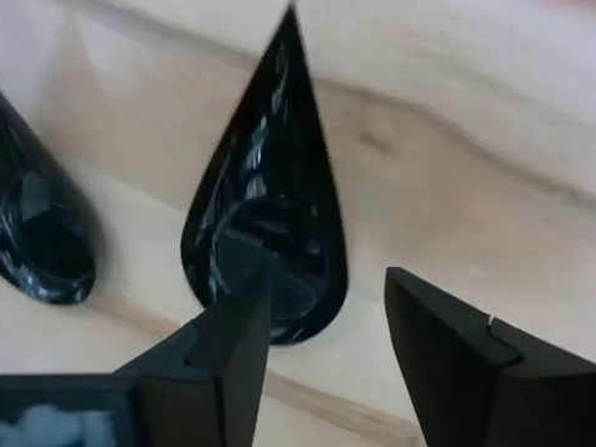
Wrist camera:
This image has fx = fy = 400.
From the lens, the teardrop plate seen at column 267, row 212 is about 105 mm away.
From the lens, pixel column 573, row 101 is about 98 mm away.
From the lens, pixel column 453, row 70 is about 101 mm away.
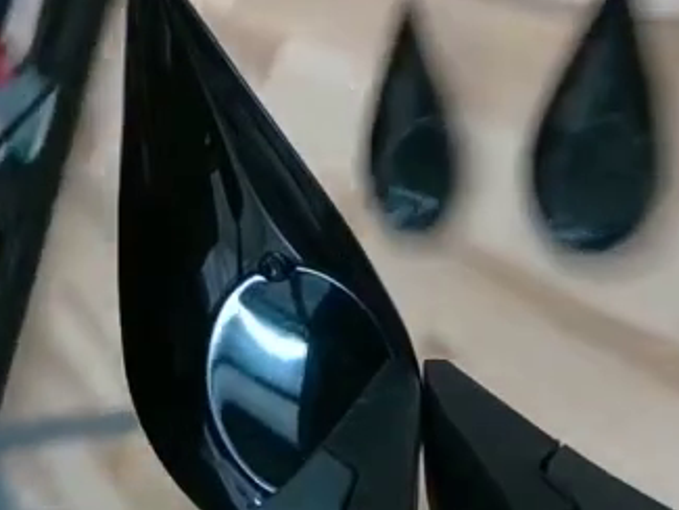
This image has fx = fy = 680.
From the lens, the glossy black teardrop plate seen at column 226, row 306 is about 136 mm away.
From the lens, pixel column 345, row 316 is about 126 mm away.
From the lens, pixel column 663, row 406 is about 215 mm away.
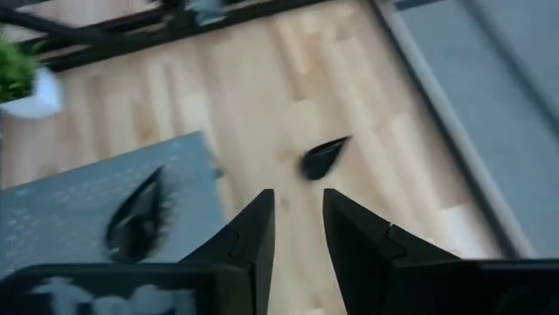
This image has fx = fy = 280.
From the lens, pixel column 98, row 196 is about 297 mm away.
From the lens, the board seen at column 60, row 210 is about 293 mm away.
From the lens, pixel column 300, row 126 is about 487 mm away.
